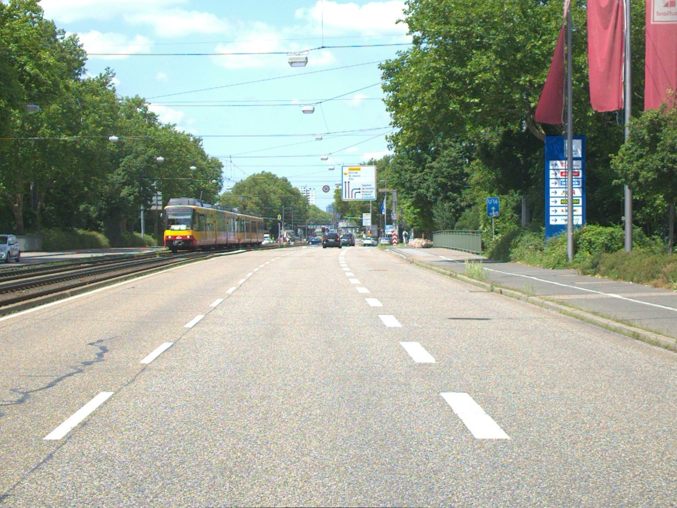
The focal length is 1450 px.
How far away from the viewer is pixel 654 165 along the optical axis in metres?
33.8

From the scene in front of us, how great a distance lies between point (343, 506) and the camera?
26.1ft

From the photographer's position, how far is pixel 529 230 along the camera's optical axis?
58.5 metres

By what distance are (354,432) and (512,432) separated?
116cm

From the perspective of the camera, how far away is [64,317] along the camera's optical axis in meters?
23.9

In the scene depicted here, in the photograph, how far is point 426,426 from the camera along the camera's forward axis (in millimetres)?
10998

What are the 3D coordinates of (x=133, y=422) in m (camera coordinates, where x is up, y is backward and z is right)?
(-1.30, -11.23, -1.59)

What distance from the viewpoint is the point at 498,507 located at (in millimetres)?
7855

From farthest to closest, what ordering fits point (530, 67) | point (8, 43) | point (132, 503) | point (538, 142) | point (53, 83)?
point (53, 83)
point (8, 43)
point (538, 142)
point (530, 67)
point (132, 503)

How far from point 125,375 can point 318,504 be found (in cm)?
710

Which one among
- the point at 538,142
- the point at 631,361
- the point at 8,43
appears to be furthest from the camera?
the point at 8,43

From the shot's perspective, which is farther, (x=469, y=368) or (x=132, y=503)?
(x=469, y=368)

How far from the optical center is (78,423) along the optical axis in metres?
11.1

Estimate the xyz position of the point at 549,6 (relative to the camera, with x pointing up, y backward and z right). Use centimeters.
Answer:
(933, -5515, 801)

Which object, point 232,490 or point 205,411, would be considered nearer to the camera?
point 232,490

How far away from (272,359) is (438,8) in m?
42.1

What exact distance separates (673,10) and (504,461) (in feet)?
120

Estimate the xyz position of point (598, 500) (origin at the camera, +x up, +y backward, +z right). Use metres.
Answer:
(-1.37, -8.16, 1.46)

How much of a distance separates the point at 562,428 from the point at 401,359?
5814 millimetres

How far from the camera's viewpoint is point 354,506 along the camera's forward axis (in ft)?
25.6

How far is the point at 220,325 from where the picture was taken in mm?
21996

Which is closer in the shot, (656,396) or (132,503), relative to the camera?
(132,503)

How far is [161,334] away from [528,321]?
6.38 metres
